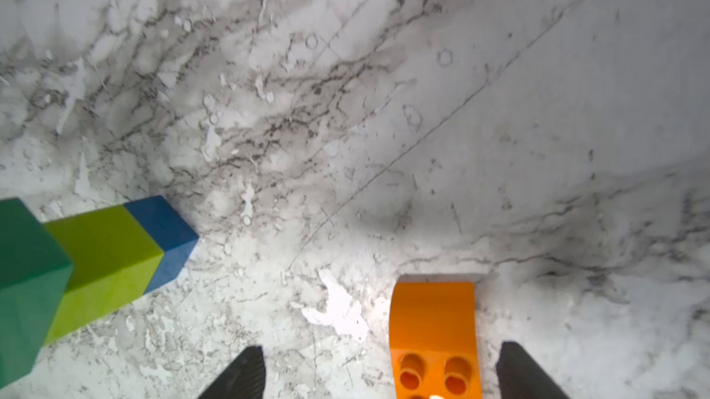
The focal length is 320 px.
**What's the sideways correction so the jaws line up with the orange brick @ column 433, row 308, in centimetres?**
2.0 centimetres right.

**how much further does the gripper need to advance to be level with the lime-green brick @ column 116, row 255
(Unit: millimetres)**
44 millimetres.

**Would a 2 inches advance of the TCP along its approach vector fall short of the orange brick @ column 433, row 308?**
Nope.

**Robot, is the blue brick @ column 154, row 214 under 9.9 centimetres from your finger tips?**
Nope.

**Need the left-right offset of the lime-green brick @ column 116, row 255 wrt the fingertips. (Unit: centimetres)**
11.2 centimetres left.

